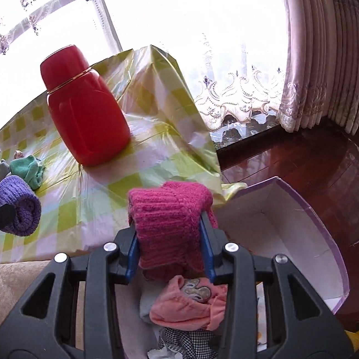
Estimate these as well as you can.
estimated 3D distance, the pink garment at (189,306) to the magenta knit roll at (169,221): 164 millimetres
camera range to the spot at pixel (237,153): 1078 millimetres
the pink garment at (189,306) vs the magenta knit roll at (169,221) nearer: The magenta knit roll
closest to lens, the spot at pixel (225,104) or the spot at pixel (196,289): The spot at pixel (196,289)
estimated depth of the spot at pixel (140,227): 90 millimetres
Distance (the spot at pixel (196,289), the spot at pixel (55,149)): 517 millimetres
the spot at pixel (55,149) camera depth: 412 millimetres
